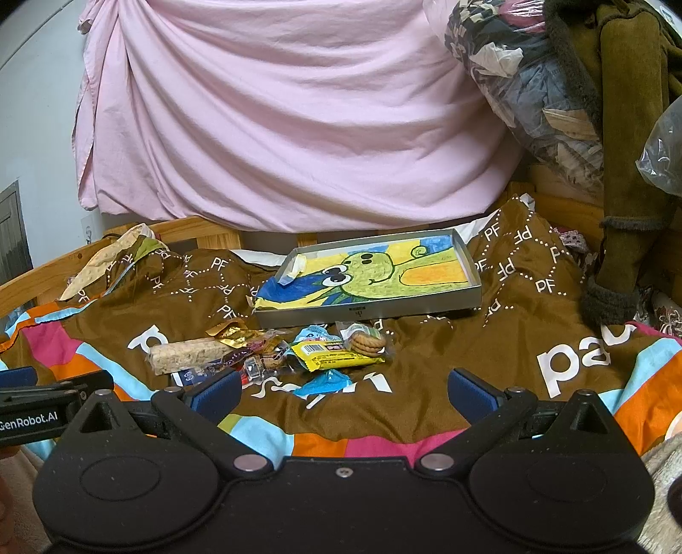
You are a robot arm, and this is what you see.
Find the shallow grey tray. Give the pixel, then the depth in mm. Answer: [371, 309], 460 mm
Where in the image do you see a blue sachet, and how far from the camera (in mm)? Answer: [326, 382], 356 mm
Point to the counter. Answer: I don't see the counter anywhere in the frame.
Estimate depth: the yellow packet @ [337, 354]. Answer: 376 mm.
Where in the image can you see a biscuit pack? Answer: [367, 341]
